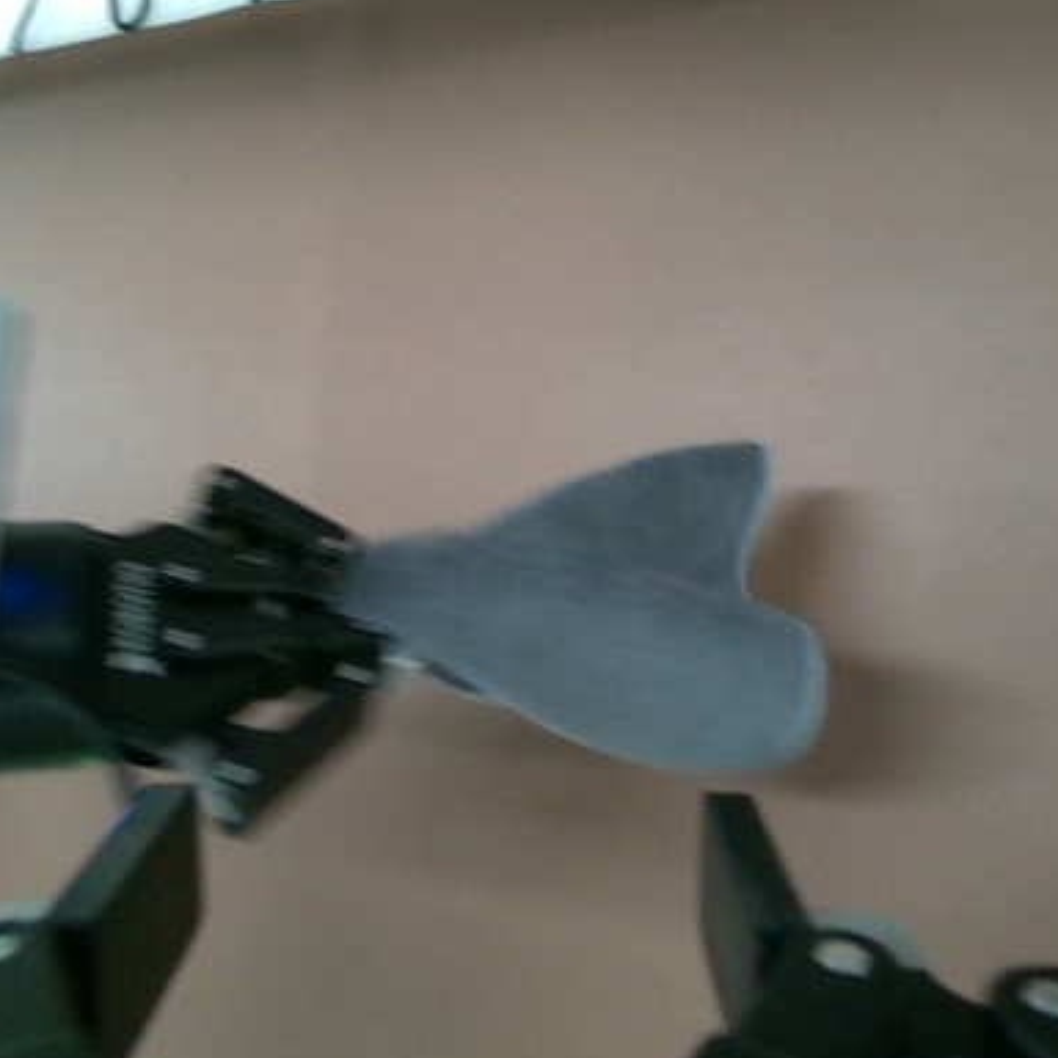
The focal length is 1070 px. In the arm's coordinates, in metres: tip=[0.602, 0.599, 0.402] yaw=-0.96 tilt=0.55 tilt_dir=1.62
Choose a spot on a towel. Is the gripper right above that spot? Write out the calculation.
Towel: at (632, 618)
Where the gripper would land: (820, 704)
Offset right in the picture ~ -0.058 m
Offset up in the picture ~ 0.032 m
Picture right, in the arm's axes = (cos(yaw), sin(yaw)) = (cos(-0.96), sin(-0.96)) = (0.574, -0.819)
Picture up, in the arm's axes = (-sin(yaw), cos(yaw)) = (0.819, 0.574)
Move = offset right * picture right + offset up * picture up = -0.058 * (0.574, -0.819) + 0.032 * (0.819, 0.574) = (-0.007, 0.066) m
Goal = tip + move = (0.602, 0.599) + (-0.007, 0.066) = (0.595, 0.665) m
Length of the move = sqrt((-0.007)**2 + 0.066**2) = 0.066 m
Lined up (within 0.02 m)? 0.066 >= 0.02, so no
